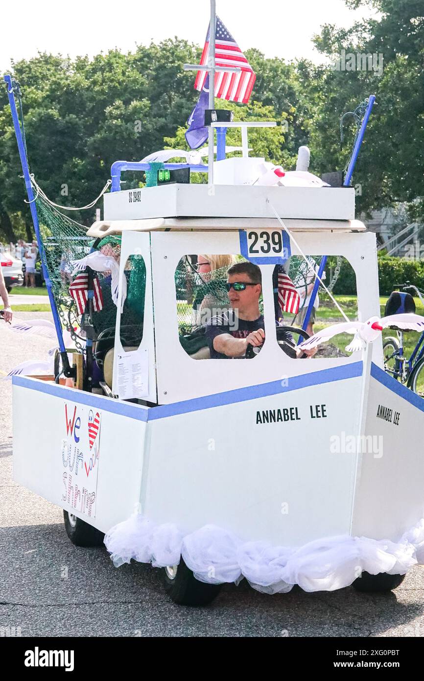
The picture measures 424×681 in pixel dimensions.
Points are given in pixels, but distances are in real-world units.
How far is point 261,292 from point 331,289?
1.77 ft

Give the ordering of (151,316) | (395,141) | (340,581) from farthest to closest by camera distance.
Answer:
(395,141)
(151,316)
(340,581)

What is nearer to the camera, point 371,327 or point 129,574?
point 371,327

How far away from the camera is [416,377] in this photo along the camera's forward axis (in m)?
22.0

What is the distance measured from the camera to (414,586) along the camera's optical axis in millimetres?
11766

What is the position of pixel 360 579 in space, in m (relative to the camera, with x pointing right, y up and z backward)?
(0.82, -1.33, -11.22)

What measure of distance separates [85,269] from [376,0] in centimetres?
4253

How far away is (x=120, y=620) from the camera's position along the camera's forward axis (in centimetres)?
1041

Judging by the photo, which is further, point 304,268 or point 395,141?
point 395,141

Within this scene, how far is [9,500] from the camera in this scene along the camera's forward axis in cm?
1630

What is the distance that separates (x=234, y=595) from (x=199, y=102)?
19.5 ft

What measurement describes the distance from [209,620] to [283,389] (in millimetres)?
1356

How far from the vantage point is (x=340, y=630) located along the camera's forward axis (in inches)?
395

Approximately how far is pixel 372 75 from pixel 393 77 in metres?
2.74

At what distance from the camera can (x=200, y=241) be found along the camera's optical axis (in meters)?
11.8

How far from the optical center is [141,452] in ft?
35.0

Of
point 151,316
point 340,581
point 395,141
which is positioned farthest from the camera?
point 395,141

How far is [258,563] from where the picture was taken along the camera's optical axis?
31.9 ft

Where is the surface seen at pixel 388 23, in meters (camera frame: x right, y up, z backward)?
(4.67, 8.38, -53.41)

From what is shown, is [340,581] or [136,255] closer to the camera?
[340,581]

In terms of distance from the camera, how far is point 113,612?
10.7 meters

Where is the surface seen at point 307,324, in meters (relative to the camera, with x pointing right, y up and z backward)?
(0.68, 0.11, -14.23)

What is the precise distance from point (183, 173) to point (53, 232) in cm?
345
